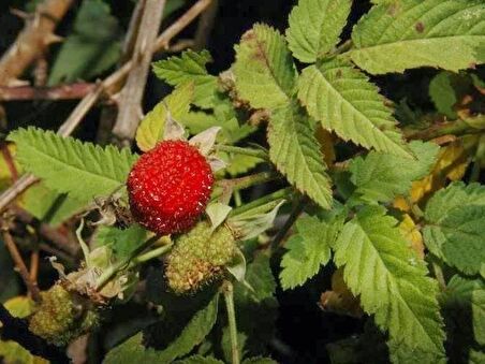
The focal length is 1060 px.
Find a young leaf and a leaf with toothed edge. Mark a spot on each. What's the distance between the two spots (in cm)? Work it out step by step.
Young leaf: at (390, 280), depth ≈ 22.8 cm
Leaf with toothed edge: at (350, 106), depth ≈ 22.6 cm
Gap across the image ≈ 3.8 cm
Depth gap = 22.8 - 22.6 = 0.2 cm
Total distance = √(gap across the image² + depth gap²) = √(3.8² + 0.2²) = 3.8 cm
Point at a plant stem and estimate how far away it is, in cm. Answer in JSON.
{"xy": [243, 183], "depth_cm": 24.9}
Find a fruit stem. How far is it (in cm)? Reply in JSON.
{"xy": [122, 263], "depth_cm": 24.3}
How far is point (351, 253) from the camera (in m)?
0.233
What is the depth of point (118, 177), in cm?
25.7
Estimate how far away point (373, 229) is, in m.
0.234
